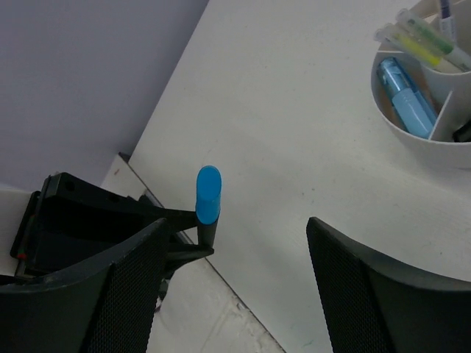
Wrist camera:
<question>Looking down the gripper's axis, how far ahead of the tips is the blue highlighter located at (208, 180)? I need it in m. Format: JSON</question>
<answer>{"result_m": 0.033}</answer>
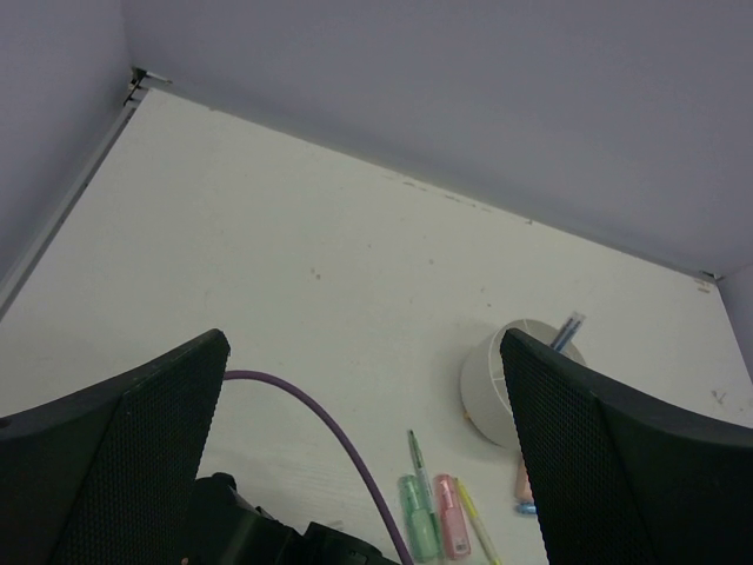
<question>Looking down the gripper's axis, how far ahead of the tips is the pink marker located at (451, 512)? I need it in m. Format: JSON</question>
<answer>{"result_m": 0.070}</answer>
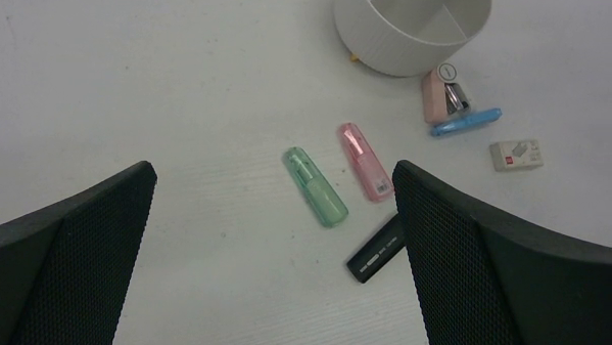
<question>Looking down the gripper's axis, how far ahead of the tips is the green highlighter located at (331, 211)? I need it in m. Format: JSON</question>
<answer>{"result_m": 0.110}</answer>
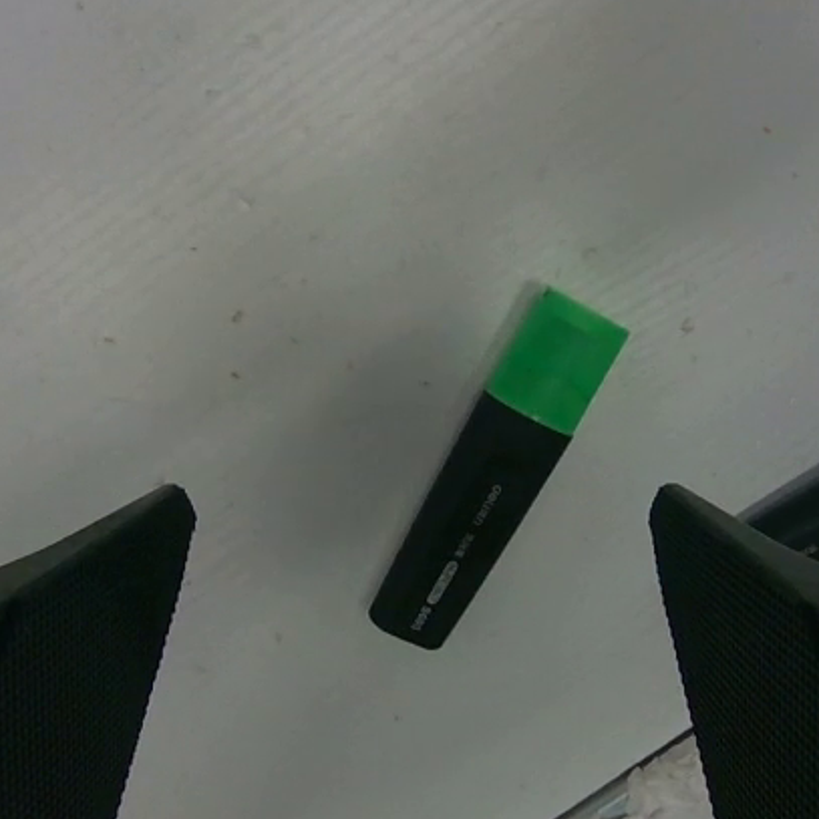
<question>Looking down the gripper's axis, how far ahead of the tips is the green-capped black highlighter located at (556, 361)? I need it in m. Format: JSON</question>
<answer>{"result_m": 0.061}</answer>
